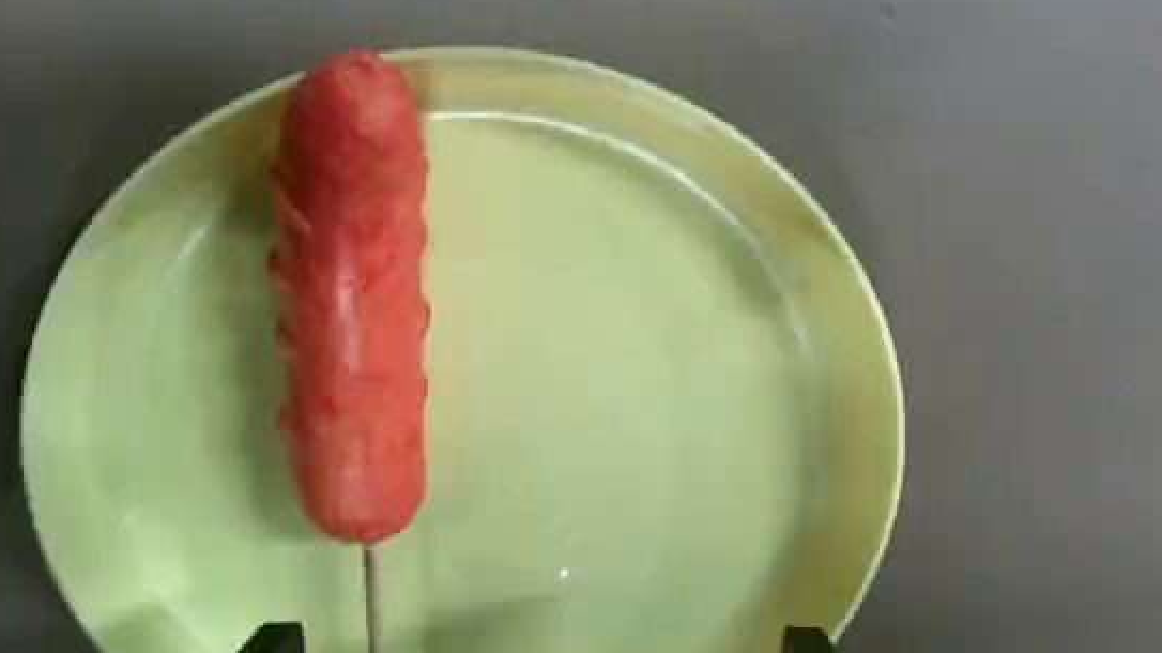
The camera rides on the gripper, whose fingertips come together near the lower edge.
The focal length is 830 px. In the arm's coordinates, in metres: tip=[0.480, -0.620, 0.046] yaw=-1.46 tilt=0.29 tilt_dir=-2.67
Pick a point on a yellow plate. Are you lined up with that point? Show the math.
Yellow plate: pixel (610, 491)
Where the gripper would land: (540, 514)
Gap right in the image ≈ 0.017 m
Gap up in the image ≈ 0.005 m
Image right, in the arm's axes = (cos(yaw), sin(yaw)) = (cos(-1.46), sin(-1.46)) = (0.111, -0.994)
Image up, in the arm's axes = (-sin(yaw), cos(yaw)) = (0.994, 0.111)
Move = gap right × image right + gap up × image up = 0.017 × (0.111, -0.994) + 0.005 × (0.994, 0.111) = (0.007, -0.016) m
Goal = tip + move = (0.480, -0.620) + (0.007, -0.016) = (0.487, -0.636) m
Distance to move = √(0.007² + (-0.016)²) = 0.017 m
Lined up (within 0.02 m)? 0.017 < 0.02, so yes
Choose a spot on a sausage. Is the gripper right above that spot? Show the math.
Sausage: pixel (354, 296)
Where the gripper would land: (540, 514)
Gap right in the image ≈ -0.030 m
Gap up in the image ≈ 0.067 m
Image right, in the arm's axes = (cos(yaw), sin(yaw)) = (cos(-1.46), sin(-1.46)) = (0.111, -0.994)
Image up, in the arm's axes = (-sin(yaw), cos(yaw)) = (0.994, 0.111)
Move = gap right × image right + gap up × image up = -0.030 × (0.111, -0.994) + 0.067 × (0.994, 0.111) = (0.063, 0.037) m
Goal = tip + move = (0.480, -0.620) + (0.063, 0.037) = (0.543, -0.583) m
Distance to move = √(0.063² + 0.037²) = 0.073 m
Lined up (within 0.02 m)? 0.073 ≥ 0.02, so no
